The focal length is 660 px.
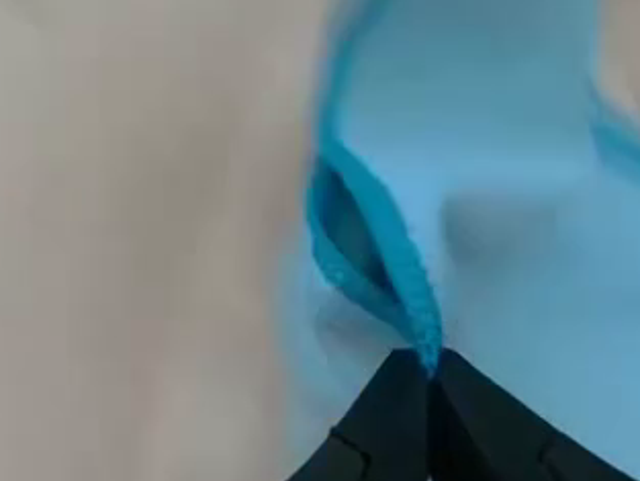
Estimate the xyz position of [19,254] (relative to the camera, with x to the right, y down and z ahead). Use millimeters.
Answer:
(-115, 6, 262)

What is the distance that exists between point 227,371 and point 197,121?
10.9 cm

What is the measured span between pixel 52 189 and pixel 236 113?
0.081m

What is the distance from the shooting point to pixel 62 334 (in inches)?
9.89

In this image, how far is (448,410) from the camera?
82 millimetres

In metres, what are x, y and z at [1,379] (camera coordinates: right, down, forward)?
(-0.114, 0.050, 0.243)

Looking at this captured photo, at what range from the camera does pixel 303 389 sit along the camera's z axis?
248mm

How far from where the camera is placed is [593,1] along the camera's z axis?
0.331m

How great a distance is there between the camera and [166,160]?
11.10 inches

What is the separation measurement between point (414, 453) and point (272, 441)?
0.180 m

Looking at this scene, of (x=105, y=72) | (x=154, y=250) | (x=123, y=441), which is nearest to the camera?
(x=123, y=441)

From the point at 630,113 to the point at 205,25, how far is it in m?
0.202

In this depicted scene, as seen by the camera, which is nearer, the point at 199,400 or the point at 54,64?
the point at 199,400

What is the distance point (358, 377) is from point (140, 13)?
0.192 metres

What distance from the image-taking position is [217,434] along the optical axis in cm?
24.0

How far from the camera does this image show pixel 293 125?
0.292 m

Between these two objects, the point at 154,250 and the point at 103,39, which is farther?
the point at 103,39

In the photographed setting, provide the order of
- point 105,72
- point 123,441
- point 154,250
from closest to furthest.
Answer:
point 123,441 < point 154,250 < point 105,72

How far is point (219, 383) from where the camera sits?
0.247 metres

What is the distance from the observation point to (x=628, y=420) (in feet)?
0.735

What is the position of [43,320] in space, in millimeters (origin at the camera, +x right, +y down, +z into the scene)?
(-103, 30, 253)

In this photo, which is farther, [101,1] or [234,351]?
[101,1]

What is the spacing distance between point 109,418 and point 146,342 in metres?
0.030
